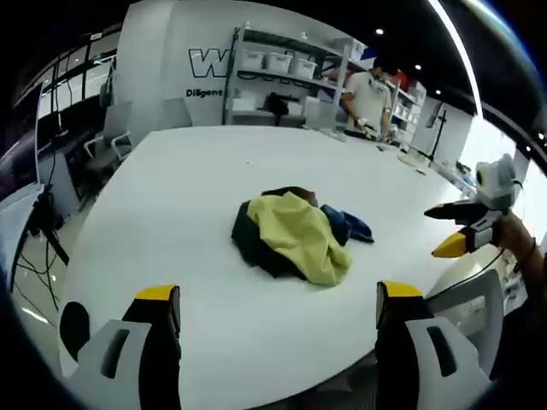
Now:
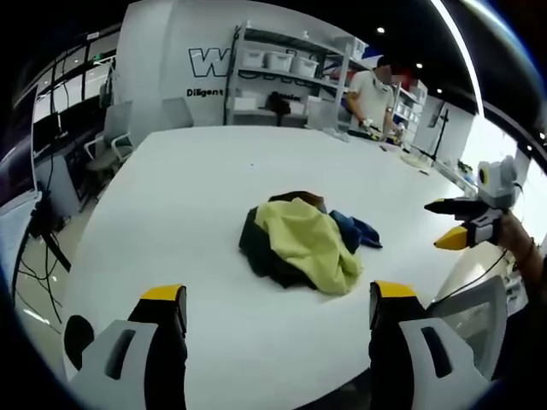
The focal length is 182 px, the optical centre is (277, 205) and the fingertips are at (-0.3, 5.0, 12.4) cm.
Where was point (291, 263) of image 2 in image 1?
[279, 252]
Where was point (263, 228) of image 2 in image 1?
[254, 220]
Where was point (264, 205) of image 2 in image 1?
[256, 199]
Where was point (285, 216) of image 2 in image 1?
[276, 209]
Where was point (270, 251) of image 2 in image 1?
[260, 241]
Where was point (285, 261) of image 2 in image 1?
[273, 251]
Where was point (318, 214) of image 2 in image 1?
[308, 207]
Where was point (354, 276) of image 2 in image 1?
[343, 267]
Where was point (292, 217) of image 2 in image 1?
[283, 209]
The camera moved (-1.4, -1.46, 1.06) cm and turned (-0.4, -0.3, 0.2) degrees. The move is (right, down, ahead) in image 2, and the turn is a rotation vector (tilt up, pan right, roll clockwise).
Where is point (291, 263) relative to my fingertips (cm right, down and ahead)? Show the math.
Same point in image 1: (279, 252)
Lens distortion: too large to triangulate
Depth: about 25.4 cm
Right of the camera: about 2.0 cm
Down from the camera: about 8.3 cm
From the fingertips = (right, down, depth) - fingertips = (2.0, 8.3, 25.4) - (-0.3, 5.0, 12.4) = (2.3, 3.3, 13.0) cm
Would closing now pinch that exact spot? no
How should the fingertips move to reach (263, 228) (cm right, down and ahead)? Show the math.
Same point in image 1: (254, 220)
Lens distortion: small
Corrected for the turn = (254, 220) rotated by (0.4, 0.3, -0.2) degrees = (255, 219)
Disparity in y = 219 - 228 = -9 px, too small to triangulate
Depth: about 30.5 cm
Right of the camera = (x - centre x) * depth / focal length = (263 - 277) * 30.5 / 182 = -2.3 cm
Down from the camera = (y - centre y) * depth / focal length = (228 - 205) * 30.5 / 182 = 3.9 cm
From the fingertips = (right, down, depth) - fingertips = (-2.3, 3.9, 30.5) - (-0.3, 5.0, 12.4) = (-2.0, -1.1, 18.1) cm
Would closing now pinch that exact spot? no
